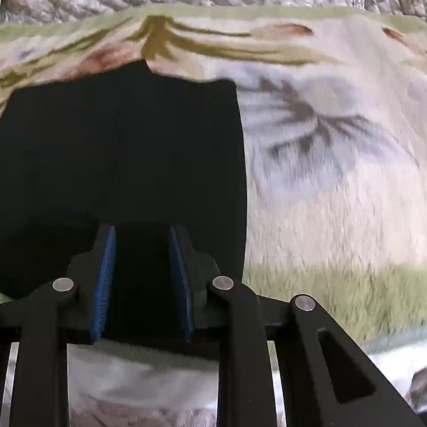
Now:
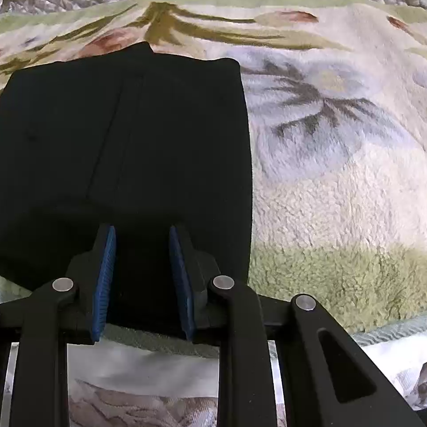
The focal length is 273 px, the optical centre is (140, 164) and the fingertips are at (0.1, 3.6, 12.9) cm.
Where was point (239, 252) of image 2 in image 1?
[233, 268]
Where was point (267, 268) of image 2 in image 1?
[261, 286]
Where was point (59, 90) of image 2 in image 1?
[55, 113]
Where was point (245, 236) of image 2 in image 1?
[239, 254]
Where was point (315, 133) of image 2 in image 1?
[309, 152]
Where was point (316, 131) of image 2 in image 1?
[310, 149]
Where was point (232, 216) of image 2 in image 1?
[226, 231]
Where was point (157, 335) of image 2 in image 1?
[155, 350]
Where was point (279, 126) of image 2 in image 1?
[274, 146]
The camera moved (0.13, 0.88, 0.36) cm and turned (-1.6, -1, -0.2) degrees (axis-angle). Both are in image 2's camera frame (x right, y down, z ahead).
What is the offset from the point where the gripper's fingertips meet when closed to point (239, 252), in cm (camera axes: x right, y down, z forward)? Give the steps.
In image 1: (233, 268)
Lens distortion: too large to triangulate
Estimated depth ≈ 11.4 cm
Right of the camera ≈ 4.5 cm
Down from the camera ≈ 4.0 cm
From the fingertips = (right, down, depth) - fingertips = (4.5, 4.0, 11.4) - (0.1, 3.6, 12.9) = (4.4, 0.4, -1.5) cm
Would closing now pinch that exact spot? maybe
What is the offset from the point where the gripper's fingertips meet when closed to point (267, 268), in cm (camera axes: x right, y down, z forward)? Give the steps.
In image 1: (261, 286)
Lens distortion: too large to triangulate
Estimated depth ≈ 11.6 cm
Right of the camera ≈ 6.2 cm
Down from the camera ≈ 5.1 cm
From the fingertips = (right, down, depth) - fingertips = (6.2, 5.1, 11.6) - (0.1, 3.6, 12.9) = (6.1, 1.5, -1.3) cm
Would closing now pinch that exact spot? no
